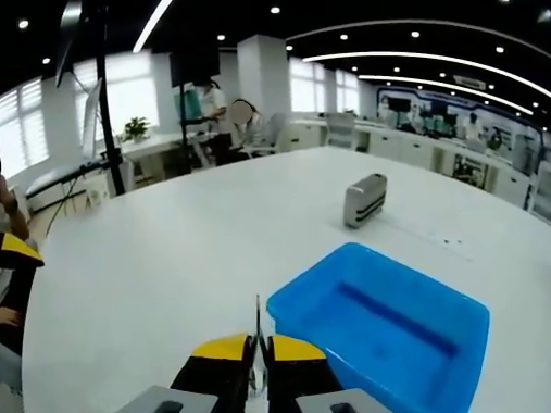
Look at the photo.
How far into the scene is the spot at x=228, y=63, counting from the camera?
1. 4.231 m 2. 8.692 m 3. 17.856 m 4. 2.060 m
1. 4.231 m
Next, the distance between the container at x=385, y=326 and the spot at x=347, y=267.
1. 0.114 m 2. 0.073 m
2. 0.073 m
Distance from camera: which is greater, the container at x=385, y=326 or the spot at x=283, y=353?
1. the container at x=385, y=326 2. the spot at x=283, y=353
1. the container at x=385, y=326
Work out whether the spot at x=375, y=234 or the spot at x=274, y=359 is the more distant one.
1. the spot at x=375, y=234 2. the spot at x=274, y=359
1. the spot at x=375, y=234
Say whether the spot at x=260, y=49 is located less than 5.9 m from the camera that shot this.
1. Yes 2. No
1. Yes
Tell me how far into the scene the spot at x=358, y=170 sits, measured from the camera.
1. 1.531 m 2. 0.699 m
2. 0.699 m
